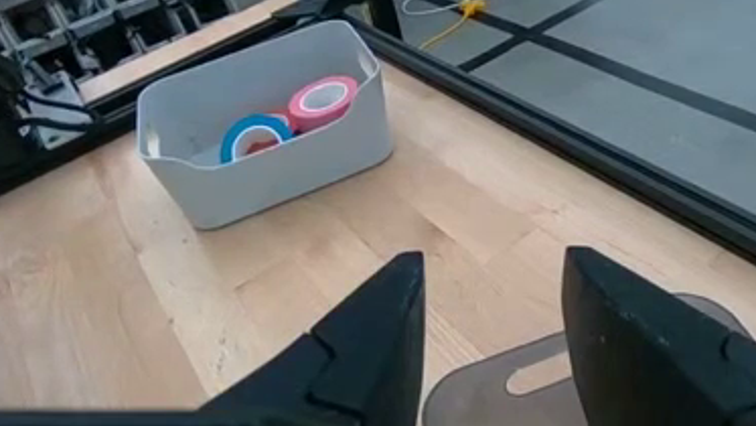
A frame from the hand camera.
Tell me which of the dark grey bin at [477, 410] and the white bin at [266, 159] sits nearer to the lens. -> the dark grey bin
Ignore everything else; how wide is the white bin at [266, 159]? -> about 18.2 cm
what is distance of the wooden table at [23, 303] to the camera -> about 50.6 cm
